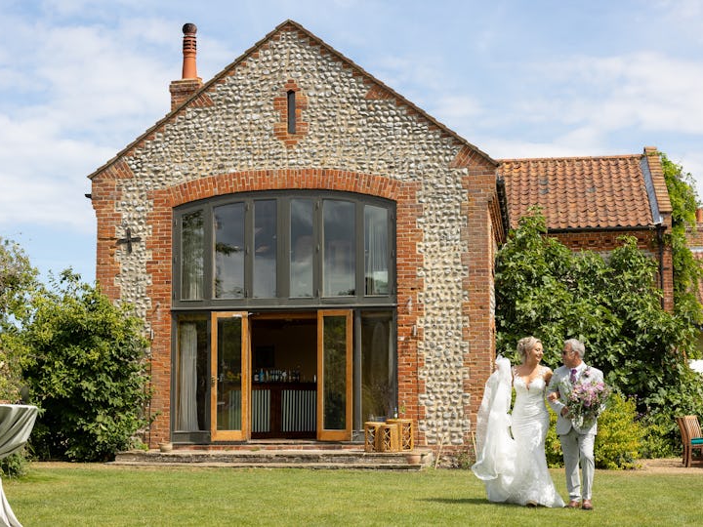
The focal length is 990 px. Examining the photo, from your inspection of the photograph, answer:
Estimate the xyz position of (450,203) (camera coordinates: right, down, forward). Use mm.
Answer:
(1705, -1033, 17011)

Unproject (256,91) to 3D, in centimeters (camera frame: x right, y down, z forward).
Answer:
(-171, -310, 1779)

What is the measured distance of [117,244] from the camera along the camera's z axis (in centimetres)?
1795

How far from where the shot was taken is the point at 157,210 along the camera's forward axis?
58.5 feet

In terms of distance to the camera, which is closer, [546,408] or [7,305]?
[546,408]

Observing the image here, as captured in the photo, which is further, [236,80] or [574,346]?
[236,80]

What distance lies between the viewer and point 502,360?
34.9 ft

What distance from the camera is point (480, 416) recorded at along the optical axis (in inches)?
423

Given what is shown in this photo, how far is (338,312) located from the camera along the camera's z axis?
17048 millimetres

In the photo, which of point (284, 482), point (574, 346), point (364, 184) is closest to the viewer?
point (574, 346)

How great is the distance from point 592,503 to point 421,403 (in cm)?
635

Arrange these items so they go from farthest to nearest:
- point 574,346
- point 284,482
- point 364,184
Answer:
point 364,184 > point 284,482 > point 574,346

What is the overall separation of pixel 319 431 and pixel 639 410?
22.0 feet

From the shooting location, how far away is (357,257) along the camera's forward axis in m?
17.1

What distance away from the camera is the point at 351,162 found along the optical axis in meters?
17.4

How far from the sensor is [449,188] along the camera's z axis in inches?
671

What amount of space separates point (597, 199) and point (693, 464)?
7491 mm

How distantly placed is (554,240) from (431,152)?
4630mm

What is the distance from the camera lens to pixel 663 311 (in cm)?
1944

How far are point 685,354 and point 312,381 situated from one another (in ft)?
25.2

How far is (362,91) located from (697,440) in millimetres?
8220

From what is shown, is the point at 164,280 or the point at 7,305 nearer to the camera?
the point at 7,305

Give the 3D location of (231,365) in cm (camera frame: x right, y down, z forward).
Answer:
(-210, 179, 1733)
